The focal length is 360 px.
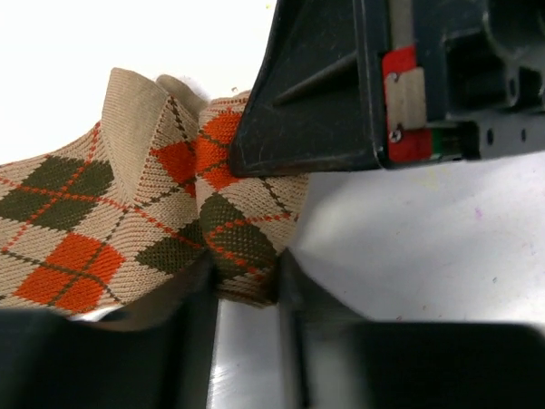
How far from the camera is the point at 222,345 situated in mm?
155

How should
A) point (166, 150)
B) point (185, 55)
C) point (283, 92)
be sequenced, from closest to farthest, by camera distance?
point (283, 92) → point (166, 150) → point (185, 55)

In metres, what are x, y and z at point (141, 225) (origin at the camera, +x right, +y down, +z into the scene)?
(-0.054, 0.009, 0.146)

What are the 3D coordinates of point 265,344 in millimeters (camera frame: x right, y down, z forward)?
(-3, 61, 155)

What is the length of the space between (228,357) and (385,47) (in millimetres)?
137

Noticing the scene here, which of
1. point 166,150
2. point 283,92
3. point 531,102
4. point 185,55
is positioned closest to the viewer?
point 531,102

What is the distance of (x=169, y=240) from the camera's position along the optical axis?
145 mm

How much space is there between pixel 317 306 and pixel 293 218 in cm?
5.7

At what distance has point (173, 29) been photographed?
16.9 centimetres

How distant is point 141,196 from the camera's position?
14.3cm

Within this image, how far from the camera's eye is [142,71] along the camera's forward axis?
0.549ft

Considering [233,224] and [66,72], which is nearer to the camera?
[233,224]

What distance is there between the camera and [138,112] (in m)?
0.139

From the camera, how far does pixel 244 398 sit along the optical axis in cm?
15.3

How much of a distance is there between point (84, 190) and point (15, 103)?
60mm

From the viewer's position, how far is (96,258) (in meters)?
0.151

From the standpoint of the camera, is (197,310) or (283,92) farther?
(283,92)

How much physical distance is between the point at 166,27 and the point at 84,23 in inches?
1.60

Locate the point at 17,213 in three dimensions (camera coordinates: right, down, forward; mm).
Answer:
(-115, 4, 156)

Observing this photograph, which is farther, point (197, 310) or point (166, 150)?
point (166, 150)

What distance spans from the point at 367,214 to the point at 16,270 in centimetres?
15.8

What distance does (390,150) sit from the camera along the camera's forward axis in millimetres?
75

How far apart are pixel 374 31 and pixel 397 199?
0.103 m
